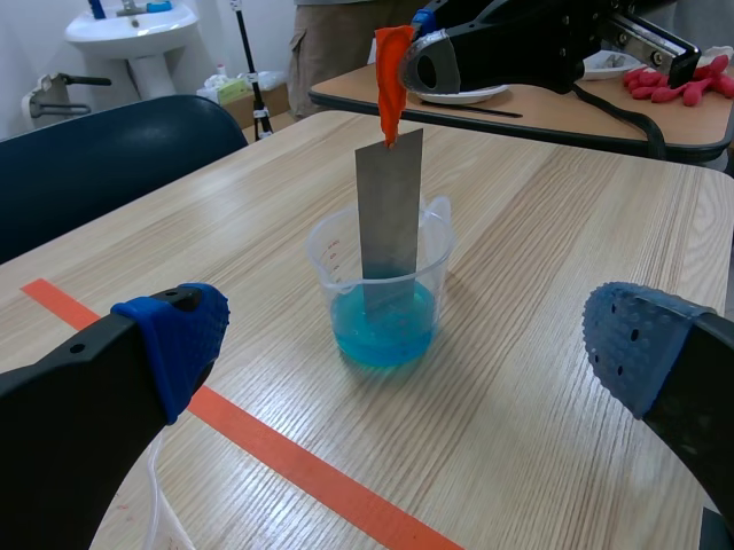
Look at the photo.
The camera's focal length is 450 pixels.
[request] Which has the larger distance to the camera, the point at <522, 103> or the point at <195, 406>?
[reply] The point at <522, 103>.
[request] camera to the point at <344, 398> distance pls
Give it in centimetres.
[reply] 29.6 centimeters.
[request] depth from camera for the point at <424, 350>
Give it in centimetres.
[reply] 31.7 centimeters.
[request] From the camera's point of view, is the point at <505, 300> or the point at <125, 369> farther away?
[reply] The point at <505, 300>.
